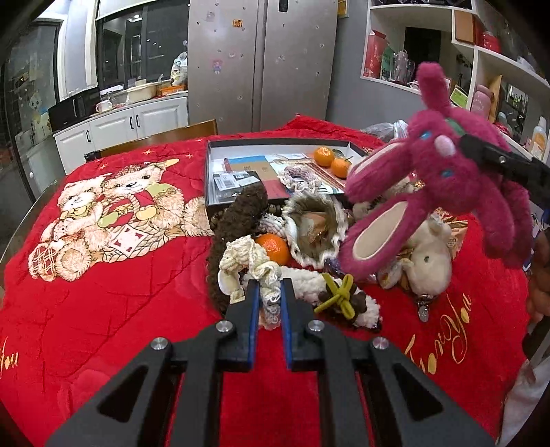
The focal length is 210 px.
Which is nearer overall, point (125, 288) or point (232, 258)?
point (232, 258)

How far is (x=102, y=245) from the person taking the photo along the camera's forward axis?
209 millimetres

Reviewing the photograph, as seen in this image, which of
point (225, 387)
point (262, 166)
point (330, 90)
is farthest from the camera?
point (330, 90)

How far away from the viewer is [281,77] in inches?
40.37

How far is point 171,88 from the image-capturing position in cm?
128.5

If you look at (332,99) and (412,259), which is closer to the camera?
(412,259)

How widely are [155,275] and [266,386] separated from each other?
5.88 inches

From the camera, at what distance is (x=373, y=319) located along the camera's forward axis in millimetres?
141

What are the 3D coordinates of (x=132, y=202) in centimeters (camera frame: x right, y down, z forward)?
(-21.4, -4.3, 27.7)

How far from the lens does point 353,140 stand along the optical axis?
0.527 metres

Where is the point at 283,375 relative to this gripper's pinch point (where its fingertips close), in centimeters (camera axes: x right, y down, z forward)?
(1.1, 7.5, 0.1)

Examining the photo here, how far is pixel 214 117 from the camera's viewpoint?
111.1 centimetres

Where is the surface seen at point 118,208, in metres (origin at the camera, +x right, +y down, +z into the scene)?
(-0.235, -0.034, 0.265)

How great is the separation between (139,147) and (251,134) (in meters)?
0.359

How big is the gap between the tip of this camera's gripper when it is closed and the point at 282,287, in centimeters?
2.0

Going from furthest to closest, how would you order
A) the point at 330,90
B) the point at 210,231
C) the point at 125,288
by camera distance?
the point at 330,90
the point at 210,231
the point at 125,288

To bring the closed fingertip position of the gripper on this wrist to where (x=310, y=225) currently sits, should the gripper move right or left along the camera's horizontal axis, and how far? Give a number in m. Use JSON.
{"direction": "right", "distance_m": 0.036}

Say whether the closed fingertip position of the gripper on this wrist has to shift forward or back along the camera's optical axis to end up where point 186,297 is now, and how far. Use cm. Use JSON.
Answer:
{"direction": "forward", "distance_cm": 4.7}

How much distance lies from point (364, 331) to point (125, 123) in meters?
1.868

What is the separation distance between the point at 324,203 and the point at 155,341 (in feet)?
0.544

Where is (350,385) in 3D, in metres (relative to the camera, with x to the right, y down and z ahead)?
(0.024, 0.046, 0.047)

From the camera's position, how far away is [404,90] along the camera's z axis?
0.673m

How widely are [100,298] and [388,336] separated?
0.933 feet

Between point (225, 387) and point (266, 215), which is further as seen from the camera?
point (266, 215)

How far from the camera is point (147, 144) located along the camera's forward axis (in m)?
0.539

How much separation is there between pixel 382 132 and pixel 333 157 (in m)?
0.471

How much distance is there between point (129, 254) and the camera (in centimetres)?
20.6
